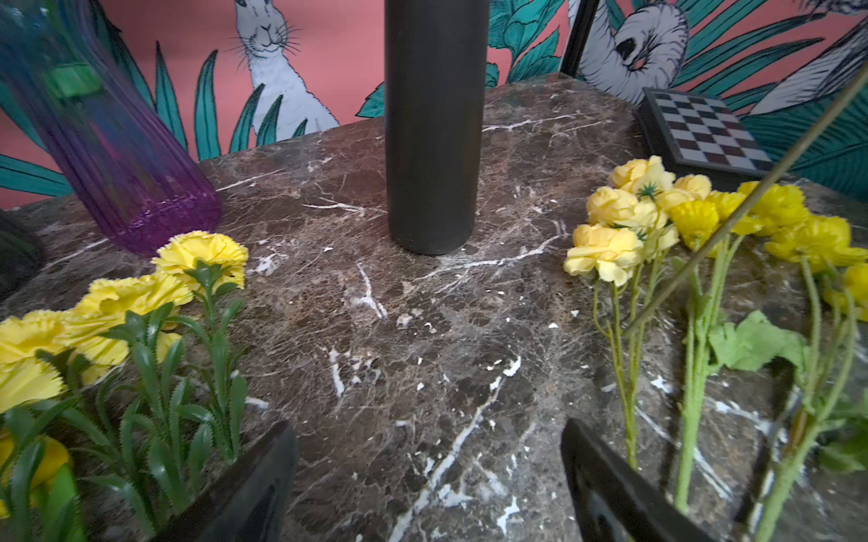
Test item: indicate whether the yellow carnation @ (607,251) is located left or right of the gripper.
right
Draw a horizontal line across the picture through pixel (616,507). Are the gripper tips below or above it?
above
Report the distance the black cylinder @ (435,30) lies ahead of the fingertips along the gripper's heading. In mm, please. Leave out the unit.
176
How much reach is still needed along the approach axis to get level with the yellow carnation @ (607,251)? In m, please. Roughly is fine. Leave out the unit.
0.19
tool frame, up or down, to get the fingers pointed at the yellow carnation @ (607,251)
down
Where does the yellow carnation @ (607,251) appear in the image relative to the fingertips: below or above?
above
